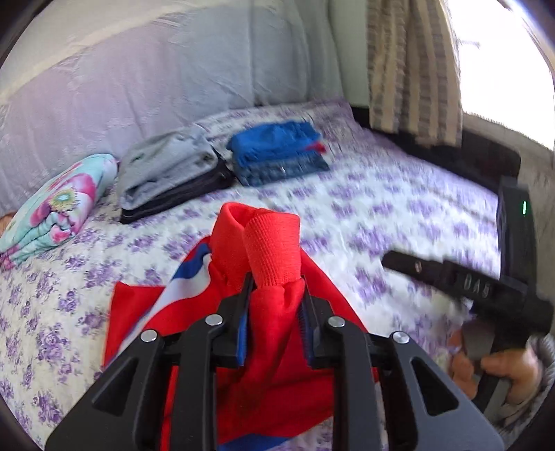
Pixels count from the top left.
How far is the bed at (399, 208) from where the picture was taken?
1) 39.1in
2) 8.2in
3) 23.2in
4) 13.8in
4) 13.8in
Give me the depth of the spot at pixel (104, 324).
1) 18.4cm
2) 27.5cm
1) 18.4cm
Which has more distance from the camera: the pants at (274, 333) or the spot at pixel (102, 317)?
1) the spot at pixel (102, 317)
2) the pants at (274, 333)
1) the spot at pixel (102, 317)
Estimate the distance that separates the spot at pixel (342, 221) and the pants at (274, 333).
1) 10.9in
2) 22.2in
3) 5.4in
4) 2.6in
1) 10.9in
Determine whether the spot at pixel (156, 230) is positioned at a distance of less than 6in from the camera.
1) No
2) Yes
1) No
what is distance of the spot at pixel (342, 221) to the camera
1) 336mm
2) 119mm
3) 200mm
1) 336mm
